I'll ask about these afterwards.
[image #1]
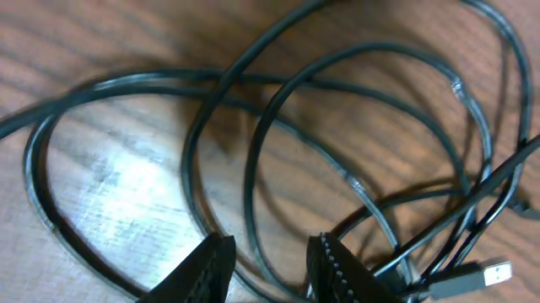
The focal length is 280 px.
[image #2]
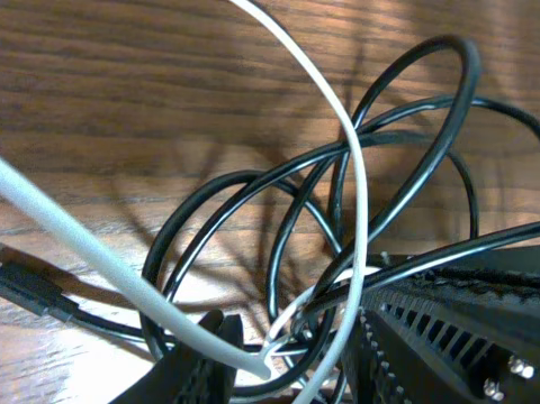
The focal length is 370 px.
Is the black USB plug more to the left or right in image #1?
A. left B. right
B
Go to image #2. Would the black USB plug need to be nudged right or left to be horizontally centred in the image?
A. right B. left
A
